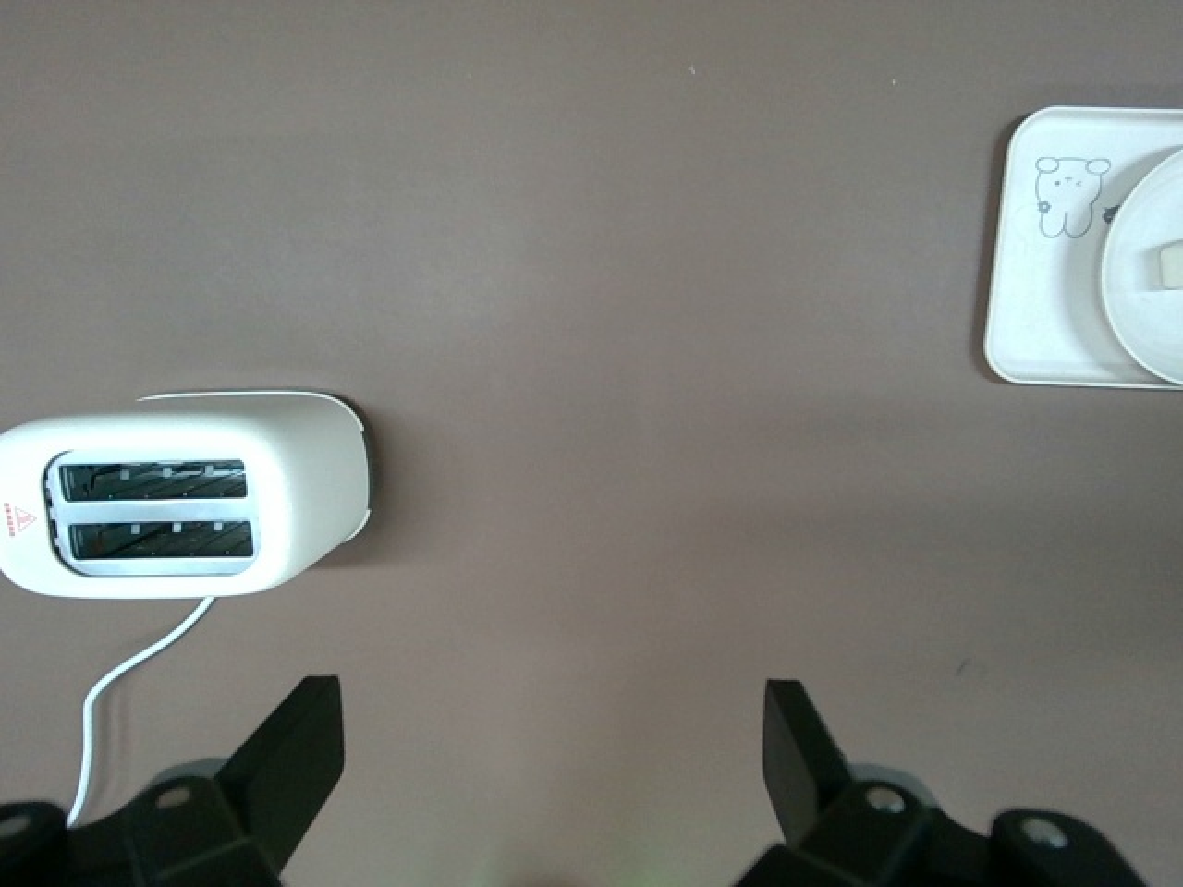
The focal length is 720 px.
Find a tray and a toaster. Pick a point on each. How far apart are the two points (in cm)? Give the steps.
Tray: pixel (1036, 276), depth ≈ 59.5 cm
Toaster: pixel (176, 503), depth ≈ 49.9 cm
Offset in the image plane ≈ 68.8 cm
Depth offset = 59.5 − 49.9 = 9.6 cm
Distance = √(offset in the image plane² + depth offset²) = √(68.8² + 9.6²) = 69.5 cm
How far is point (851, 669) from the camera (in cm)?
65.9
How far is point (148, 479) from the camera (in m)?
0.511
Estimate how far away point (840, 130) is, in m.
0.584
